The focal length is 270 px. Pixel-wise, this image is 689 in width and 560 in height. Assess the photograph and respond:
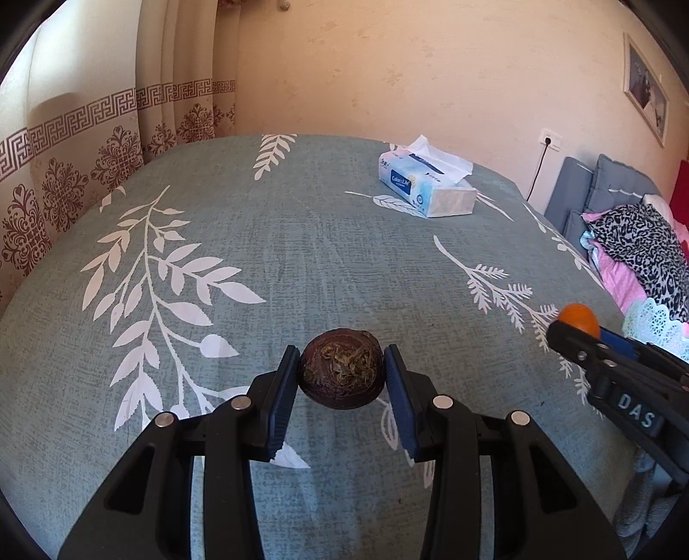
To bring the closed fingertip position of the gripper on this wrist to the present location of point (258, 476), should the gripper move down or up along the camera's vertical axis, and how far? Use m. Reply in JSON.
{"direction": "down", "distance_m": 0.066}

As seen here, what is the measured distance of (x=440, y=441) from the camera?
0.211ft

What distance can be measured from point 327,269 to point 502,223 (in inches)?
11.44

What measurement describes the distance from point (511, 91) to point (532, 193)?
1.954ft

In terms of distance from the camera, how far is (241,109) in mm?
854

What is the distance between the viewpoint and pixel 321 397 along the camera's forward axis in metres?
0.11

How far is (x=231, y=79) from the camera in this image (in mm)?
718

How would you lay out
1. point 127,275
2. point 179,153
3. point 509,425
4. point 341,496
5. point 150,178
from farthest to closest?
point 179,153
point 150,178
point 127,275
point 341,496
point 509,425

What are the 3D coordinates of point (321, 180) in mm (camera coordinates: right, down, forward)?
(-29, -148, 355)

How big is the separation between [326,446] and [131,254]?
0.25 metres

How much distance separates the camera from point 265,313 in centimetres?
18.8

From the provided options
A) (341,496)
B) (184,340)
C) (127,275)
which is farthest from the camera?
(127,275)

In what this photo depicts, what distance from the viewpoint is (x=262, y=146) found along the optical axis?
0.41m

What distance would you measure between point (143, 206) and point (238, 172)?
0.505ft

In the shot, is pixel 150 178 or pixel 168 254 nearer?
pixel 168 254

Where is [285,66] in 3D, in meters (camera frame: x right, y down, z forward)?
(-0.218, -0.847, 0.756)

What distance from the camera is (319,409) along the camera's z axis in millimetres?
142

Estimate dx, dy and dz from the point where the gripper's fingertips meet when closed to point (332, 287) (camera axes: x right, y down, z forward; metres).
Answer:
(-0.007, -0.033, 0.084)

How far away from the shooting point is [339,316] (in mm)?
194

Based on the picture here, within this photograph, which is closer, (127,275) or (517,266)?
(127,275)

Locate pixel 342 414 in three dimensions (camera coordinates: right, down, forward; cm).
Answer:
(0.1, 7.6, 14.2)

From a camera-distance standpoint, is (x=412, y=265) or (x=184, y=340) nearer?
(x=184, y=340)

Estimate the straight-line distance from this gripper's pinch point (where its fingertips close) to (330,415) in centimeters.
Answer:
4.2

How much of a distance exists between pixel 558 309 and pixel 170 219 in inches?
18.04

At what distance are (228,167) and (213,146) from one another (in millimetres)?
105

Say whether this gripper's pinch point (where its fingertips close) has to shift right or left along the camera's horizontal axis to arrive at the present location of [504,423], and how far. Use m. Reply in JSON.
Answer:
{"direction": "right", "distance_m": 0.052}

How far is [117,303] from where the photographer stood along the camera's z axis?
16.7 centimetres
